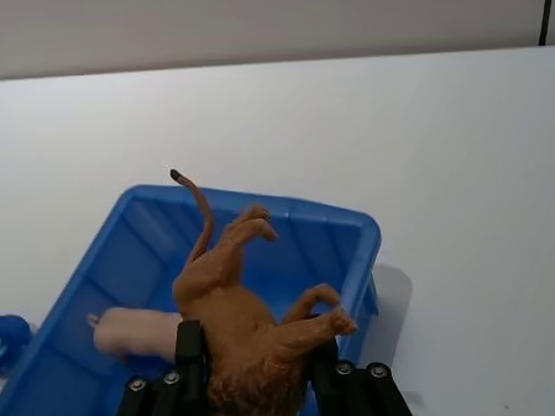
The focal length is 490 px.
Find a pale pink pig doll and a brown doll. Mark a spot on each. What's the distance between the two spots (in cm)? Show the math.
Pale pink pig doll: pixel (125, 331), depth ≈ 29.6 cm
Brown doll: pixel (257, 380), depth ≈ 15.2 cm
Difference across the image ≈ 7.7 cm
Depth difference = 29.6 − 15.2 = 14.4 cm
Total distance = √(difference across the image² + depth difference²) = √(7.7² + 14.4²) = 16.3 cm
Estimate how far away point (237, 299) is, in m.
0.169
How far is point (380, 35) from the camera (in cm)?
43.0
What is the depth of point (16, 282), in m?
0.436
